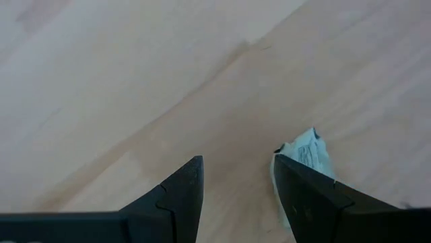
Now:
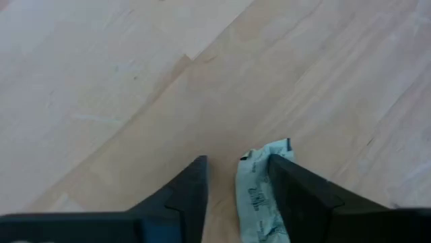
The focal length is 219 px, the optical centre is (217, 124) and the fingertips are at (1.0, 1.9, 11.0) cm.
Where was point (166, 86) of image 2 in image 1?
[222, 70]
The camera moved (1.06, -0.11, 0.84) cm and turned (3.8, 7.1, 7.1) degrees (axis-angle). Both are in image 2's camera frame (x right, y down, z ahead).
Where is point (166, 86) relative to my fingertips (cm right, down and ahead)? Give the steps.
In image 1: (222, 70)
Lens distortion: small
Corrected for the turn = (222, 70) rotated by (-3.8, -7.1, -7.1) degrees = (189, 86)
Parallax in x = 189 - 166 = 23 px
Pixels from centre = 189 - 217 = -28 px
Depth = (focal length * move right - pixels from centre * move ahead) / parallax = (219 * 1.06 - (-28) * 0.84) / 23 = (232.14 - (-23.52)) / 23 = 255.66 / 23 = 11.1 cm
Right of the camera = (x - centre x) * depth / focal length = (166 - 217) * 11.1 / 219 = -2.6 cm
Down from the camera = (y - centre y) * depth / focal length = (86 - 124) * 11.1 / 219 = -1.9 cm
From the fingertips = (right, down, depth) - fingertips = (-2.6, -1.9, 11.1) - (1.0, 1.9, 11.0) = (-3.6, -3.8, 0.1) cm
Is that point where the fingertips would close? no
